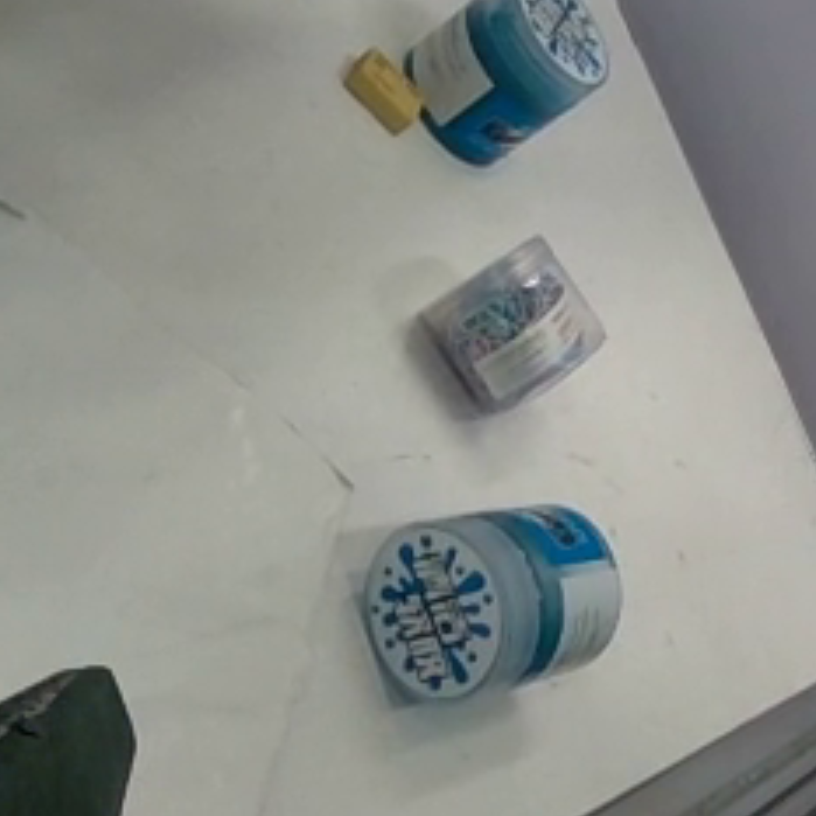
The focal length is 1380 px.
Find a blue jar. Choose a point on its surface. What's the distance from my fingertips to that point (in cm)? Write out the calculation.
Where the fingertips would meet: pixel (495, 704), depth ≈ 14.9 cm
Blue jar: pixel (520, 54), depth ≈ 59.3 cm
Ahead = object depth − fingertip depth = 59.3 − 14.9 = 44.4 cm
Right of the fingertips ≈ -0.5 cm
Down from the fingertips ≈ -23.1 cm
Straight-line distance = √(ahead² + right² + down²) = √(44.4² + (-0.5)² + (-23.1)²) = 50.1 cm
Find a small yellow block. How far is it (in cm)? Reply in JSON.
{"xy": [386, 96], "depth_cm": 59.5}
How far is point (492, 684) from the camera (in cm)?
46.6
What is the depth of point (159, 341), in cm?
44.2
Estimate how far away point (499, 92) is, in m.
0.608
